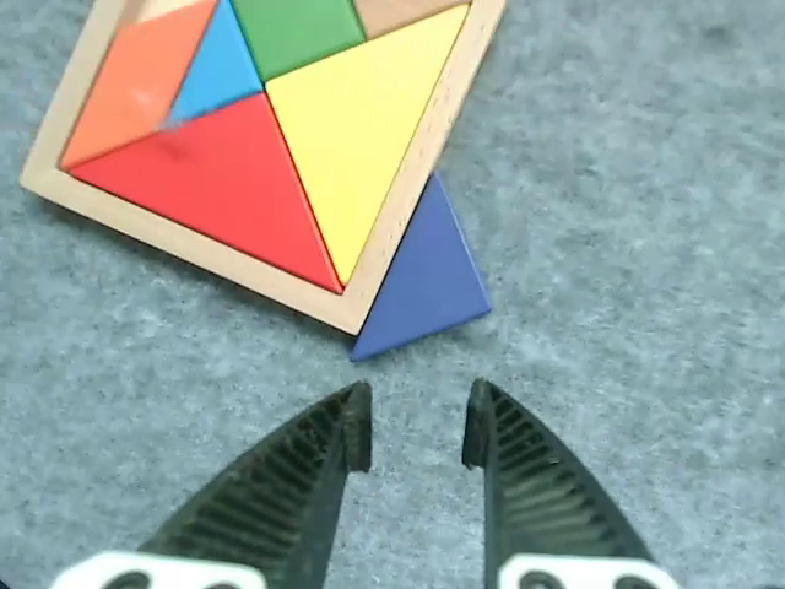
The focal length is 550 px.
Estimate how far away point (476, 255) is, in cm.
18.1
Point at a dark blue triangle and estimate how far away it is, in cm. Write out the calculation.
Pixel: (423, 276)
Opposite edges: (391, 266), (488, 309)
Apparent size = √((488 - 391)² + (309 - 266)²) = 106 px
Actual size ≈ 3.4 cm
Depth = focal length × actual size / apparent size = 550 × 3.4 / 106 = 17.6 cm
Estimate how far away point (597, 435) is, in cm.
18.0
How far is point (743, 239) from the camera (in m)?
0.177
